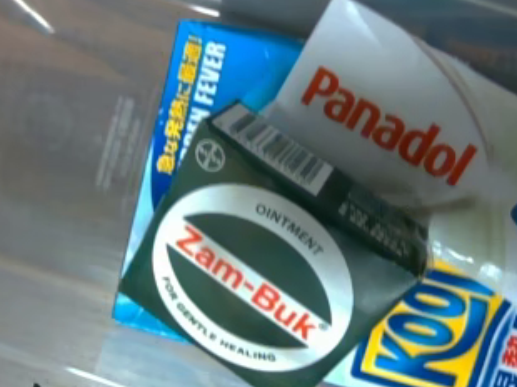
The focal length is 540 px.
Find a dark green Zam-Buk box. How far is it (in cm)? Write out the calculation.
Position in the image: (279, 261)
Endpoints: (169, 192), (370, 328)
Apparent size = √((370 - 169)² + (328 - 192)²) = 243 px
Actual size ≈ 5.9 cm
Distance from the camera = focal length × actual size / apparent size = 540 × 5.9 / 243 = 13.1 cm
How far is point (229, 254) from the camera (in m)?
0.132
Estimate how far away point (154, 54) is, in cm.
20.3
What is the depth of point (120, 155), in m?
0.207
